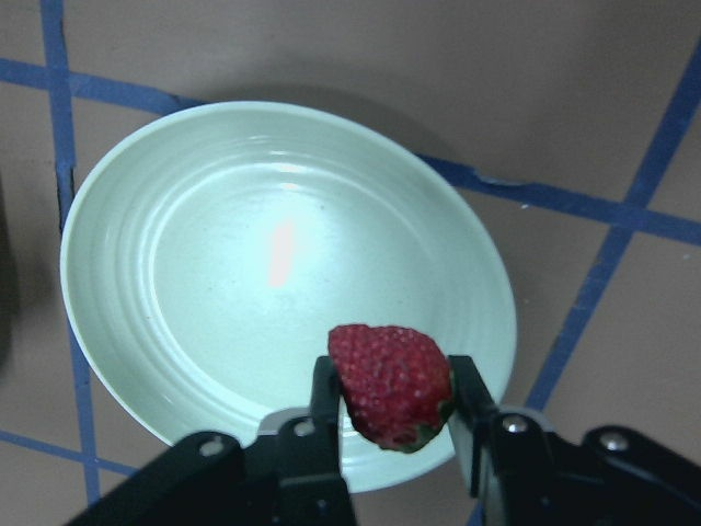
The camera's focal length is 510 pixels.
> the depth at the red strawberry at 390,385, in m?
0.134 m.
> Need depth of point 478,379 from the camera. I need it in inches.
5.4 in.
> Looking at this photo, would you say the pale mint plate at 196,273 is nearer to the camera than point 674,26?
No.
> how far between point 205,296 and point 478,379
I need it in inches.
5.9 in.
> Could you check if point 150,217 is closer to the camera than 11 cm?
No.
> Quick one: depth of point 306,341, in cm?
24.7 cm.
